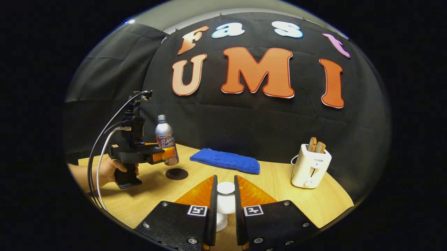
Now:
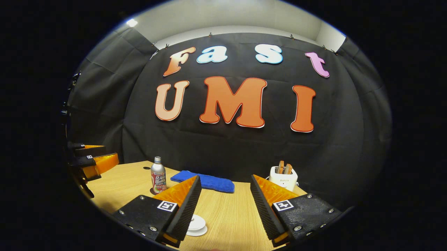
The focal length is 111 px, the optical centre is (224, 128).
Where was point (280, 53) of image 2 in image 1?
[298, 29]
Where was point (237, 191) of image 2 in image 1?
[263, 172]
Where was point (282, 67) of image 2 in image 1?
[304, 41]
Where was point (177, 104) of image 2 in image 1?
[195, 77]
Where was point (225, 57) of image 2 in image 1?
[242, 31]
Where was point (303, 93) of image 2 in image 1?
[330, 67]
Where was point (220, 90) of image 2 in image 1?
[242, 60]
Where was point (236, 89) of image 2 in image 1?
[259, 58]
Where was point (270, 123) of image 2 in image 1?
[300, 94]
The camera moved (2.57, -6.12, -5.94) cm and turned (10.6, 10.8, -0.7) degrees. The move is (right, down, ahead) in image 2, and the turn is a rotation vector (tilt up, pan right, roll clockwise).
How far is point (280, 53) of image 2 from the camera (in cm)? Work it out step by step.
In image 1: (298, 29)
Lens distortion: too large to triangulate
Depth ≈ 51.8 cm
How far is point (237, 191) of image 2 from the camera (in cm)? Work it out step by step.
In image 1: (263, 172)
Lens distortion: too large to triangulate
Depth ≈ 50.7 cm
